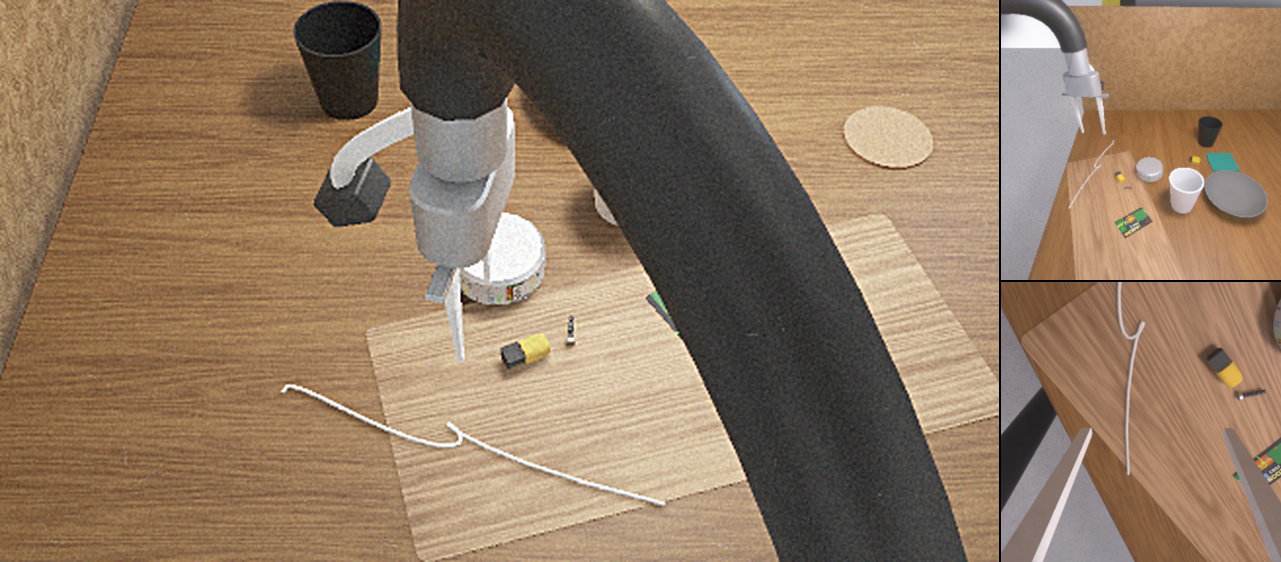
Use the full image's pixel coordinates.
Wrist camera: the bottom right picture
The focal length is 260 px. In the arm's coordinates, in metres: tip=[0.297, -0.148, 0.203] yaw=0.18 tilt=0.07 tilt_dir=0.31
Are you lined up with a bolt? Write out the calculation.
Bolt: pixel (1249, 394)
Going straight down, the gripper lands at: (1147, 349)
Gap right in the image ≈ 0.109 m
Gap up in the image ≈ -0.047 m
Image right, in the arm's axes = (cos(yaw), sin(yaw)) = (cos(0.18), sin(0.18)) = (0.984, 0.179)
Image up, in the arm's axes = (-sin(yaw), cos(yaw)) = (-0.179, 0.984)
Move = gap right × image right + gap up × image up = 0.109 × (0.984, 0.179) + (-0.047) × (-0.179, 0.984) = (0.116, -0.027) m
New position = tip + move = (0.297, -0.148) + (0.116, -0.027) = (0.413, -0.175) m
Distance to move = √(0.116² + (-0.027)²) = 0.119 m
Lined up (within 0.02 m)? 0.119 ≥ 0.02, so no
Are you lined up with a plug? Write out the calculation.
Plug: pixel (1224, 367)
Going straight down, the gripper lands at: (1147, 349)
Gap right in the image ≈ 0.075 m
Gap up in the image ≈ -0.015 m
Image right, in the arm's axes = (cos(yaw), sin(yaw)) = (cos(0.18), sin(0.18)) = (0.984, 0.179)
Image up, in the arm's axes = (-sin(yaw), cos(yaw)) = (-0.179, 0.984)
Move = gap right × image right + gap up × image up = 0.075 × (0.984, 0.179) + (-0.015) × (-0.179, 0.984) = (0.076, -0.001) m
New position = tip + move = (0.297, -0.148) + (0.076, -0.001) = (0.373, -0.149) m
Distance to move = √(0.076² + (-0.001)²) = 0.076 m
Lined up (within 0.02 m)? 0.076 ≥ 0.02, so no
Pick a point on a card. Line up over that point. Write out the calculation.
Card: pixel (1279, 458)
Going straight down, the gripper lands at: (1147, 349)
Gap right in the image ≈ 0.167 m
Gap up in the image ≈ -0.140 m
Image right, in the arm's axes = (cos(yaw), sin(yaw)) = (cos(0.18), sin(0.18)) = (0.984, 0.179)
Image up, in the arm's axes = (-sin(yaw), cos(yaw)) = (-0.179, 0.984)
Move = gap right × image right + gap up × image up = 0.167 × (0.984, 0.179) + (-0.140) × (-0.179, 0.984) = (0.189, -0.108) m
New position = tip + move = (0.297, -0.148) + (0.189, -0.108) = (0.486, -0.256) m
Distance to move = √(0.189² + (-0.108)²) = 0.218 m
Lined up before moving (within 0.02 m)? 0.218 ≥ 0.02, so no
